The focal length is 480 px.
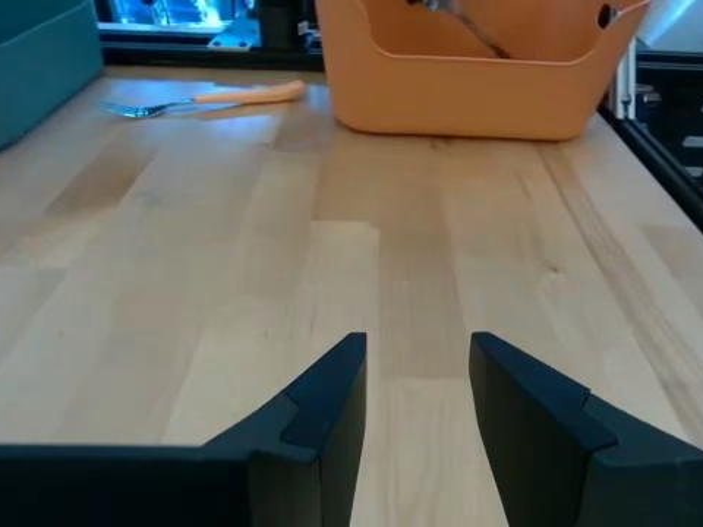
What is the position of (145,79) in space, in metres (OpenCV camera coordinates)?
(-0.224, -0.201, 0.529)

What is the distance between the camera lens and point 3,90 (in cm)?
38.5

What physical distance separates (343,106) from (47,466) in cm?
41.6

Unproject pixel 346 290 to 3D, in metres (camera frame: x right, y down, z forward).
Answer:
(-0.003, 0.016, 0.279)

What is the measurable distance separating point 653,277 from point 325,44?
0.988 feet

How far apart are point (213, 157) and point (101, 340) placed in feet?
0.65

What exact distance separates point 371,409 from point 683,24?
3.34 meters

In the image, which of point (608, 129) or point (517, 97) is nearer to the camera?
point (517, 97)

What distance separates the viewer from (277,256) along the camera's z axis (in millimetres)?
301

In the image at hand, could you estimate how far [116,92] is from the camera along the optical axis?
502 mm

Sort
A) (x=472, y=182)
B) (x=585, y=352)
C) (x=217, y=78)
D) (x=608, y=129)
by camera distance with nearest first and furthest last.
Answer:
1. (x=585, y=352)
2. (x=472, y=182)
3. (x=608, y=129)
4. (x=217, y=78)

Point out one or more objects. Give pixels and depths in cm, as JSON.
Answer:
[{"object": "orange bin", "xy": [457, 88], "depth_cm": 38.9}]

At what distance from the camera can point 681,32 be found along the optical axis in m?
2.61

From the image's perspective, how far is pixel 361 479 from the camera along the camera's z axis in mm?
193

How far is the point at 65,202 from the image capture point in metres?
0.35

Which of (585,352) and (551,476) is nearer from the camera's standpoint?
(551,476)

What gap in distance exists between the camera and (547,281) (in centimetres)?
28.6

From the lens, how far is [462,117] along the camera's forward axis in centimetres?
41.0
